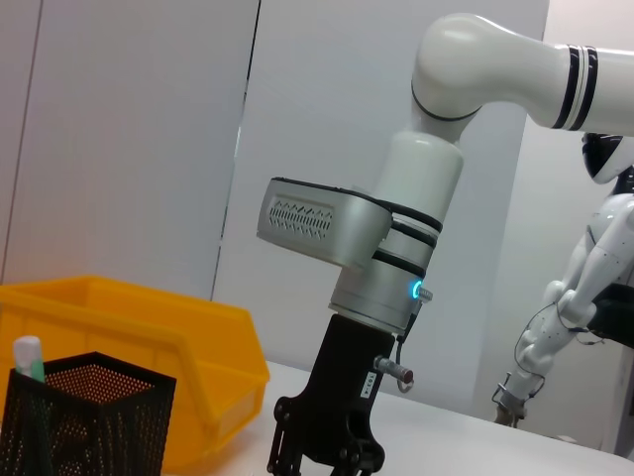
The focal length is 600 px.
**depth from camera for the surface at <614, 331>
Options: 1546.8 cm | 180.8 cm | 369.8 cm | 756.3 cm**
180.8 cm

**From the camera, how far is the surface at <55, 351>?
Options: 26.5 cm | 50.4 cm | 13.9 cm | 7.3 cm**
50.4 cm

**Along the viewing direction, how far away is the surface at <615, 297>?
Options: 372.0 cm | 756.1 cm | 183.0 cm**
183.0 cm

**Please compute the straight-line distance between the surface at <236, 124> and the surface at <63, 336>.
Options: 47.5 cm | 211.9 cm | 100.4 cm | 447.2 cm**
47.5 cm

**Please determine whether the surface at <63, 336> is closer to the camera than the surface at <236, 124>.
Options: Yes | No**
Yes

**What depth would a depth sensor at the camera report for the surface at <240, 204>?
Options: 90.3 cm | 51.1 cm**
90.3 cm

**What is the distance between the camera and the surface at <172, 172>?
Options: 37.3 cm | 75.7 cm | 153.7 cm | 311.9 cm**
75.7 cm

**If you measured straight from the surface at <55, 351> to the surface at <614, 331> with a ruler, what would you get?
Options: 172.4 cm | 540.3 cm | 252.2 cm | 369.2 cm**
172.4 cm

